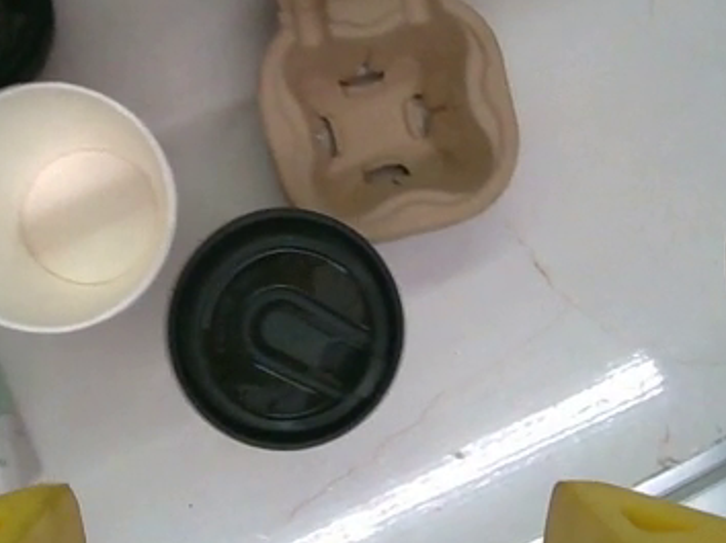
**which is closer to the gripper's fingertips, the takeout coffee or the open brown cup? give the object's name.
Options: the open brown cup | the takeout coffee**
the takeout coffee

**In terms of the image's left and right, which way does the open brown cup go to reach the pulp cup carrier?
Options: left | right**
right

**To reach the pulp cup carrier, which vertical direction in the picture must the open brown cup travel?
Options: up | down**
up

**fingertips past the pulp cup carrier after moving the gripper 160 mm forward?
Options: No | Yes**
No

